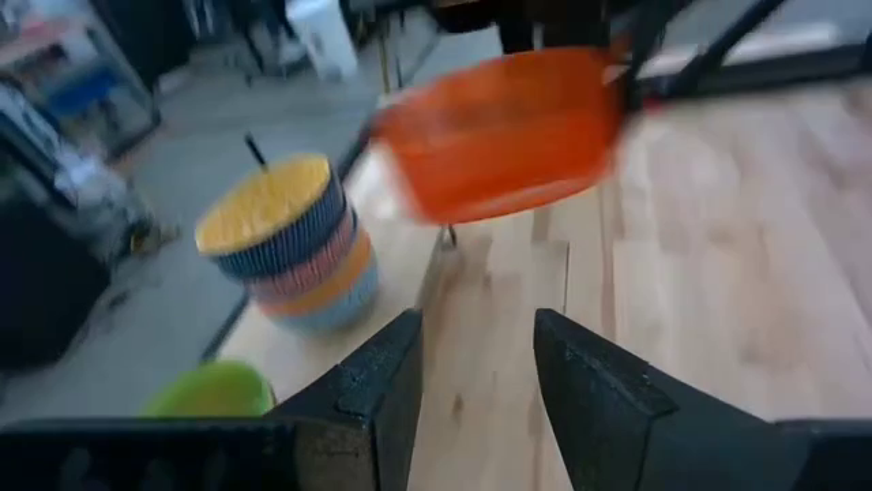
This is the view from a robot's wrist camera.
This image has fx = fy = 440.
Prompt: How far ahead of the fingertips, along the gripper's axis, is the blue bowl at <294, 243> in mm?
Response: 210 mm

Prompt: Check: the blue bowl at <294, 243> lies to the left of the end effector?
Response: Yep

